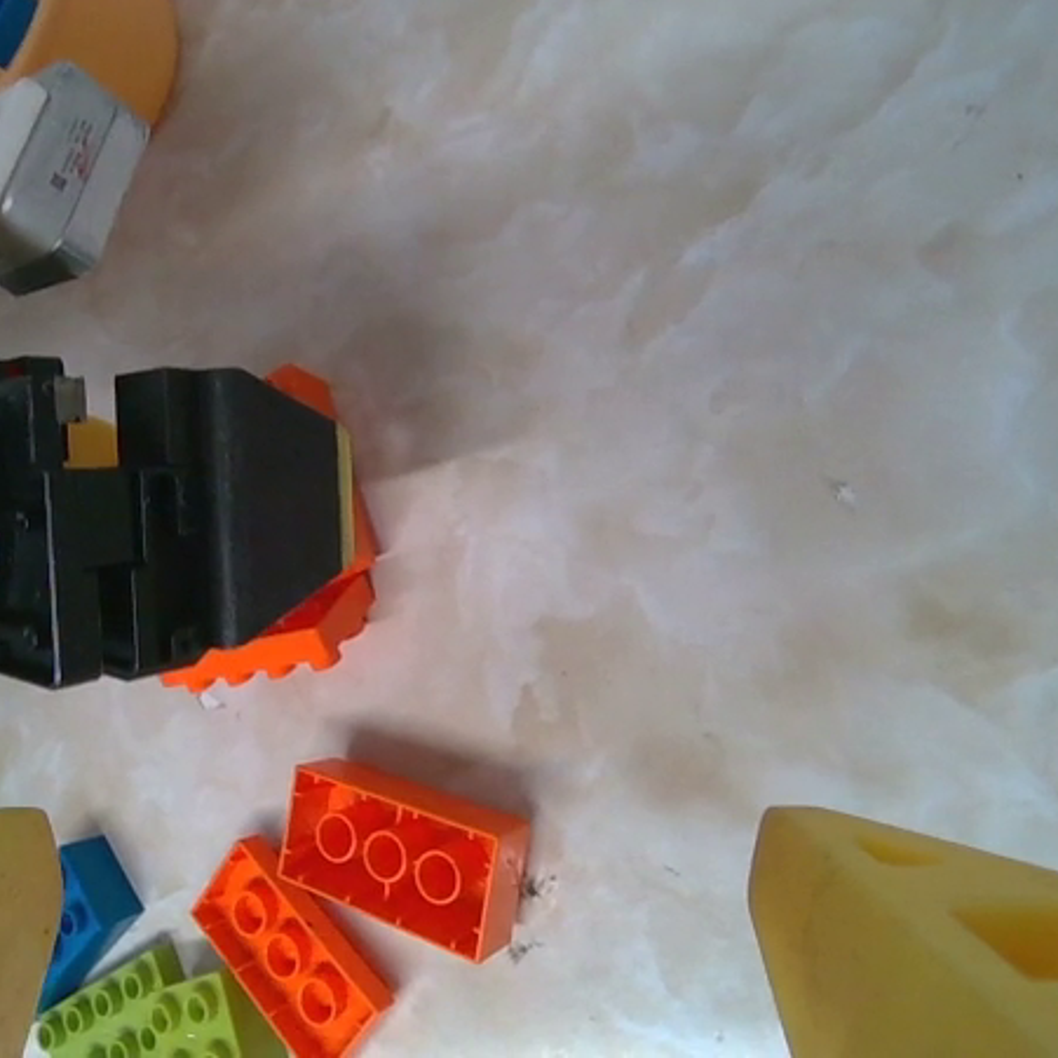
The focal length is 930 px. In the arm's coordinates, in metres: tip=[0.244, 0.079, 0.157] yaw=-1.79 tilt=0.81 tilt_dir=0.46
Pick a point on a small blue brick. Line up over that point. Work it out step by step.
Small blue brick: pixel (99, 911)
Where the gripper would land: (745, 731)
Gap right in the image ≈ -0.201 m
Gap up in the image ≈ -0.066 m
Image right, in the arm's axes = (cos(yaw), sin(yaw)) = (cos(-1.79), sin(-1.79)) = (-0.217, -0.976)
Image up, in the arm's axes = (-sin(yaw), cos(yaw)) = (0.976, -0.217)
Move = gap right × image right + gap up × image up = -0.201 × (-0.217, -0.976) + (-0.066) × (0.976, -0.217) = (-0.021, 0.210) m
Goal = tip + move = (0.244, 0.079) + (-0.021, 0.210) = (0.223, 0.289) m
Distance to move = √((-0.021)² + 0.210²) = 0.211 m
Lined up to begin with (within 0.02 m)? 0.211 ≥ 0.02, so no
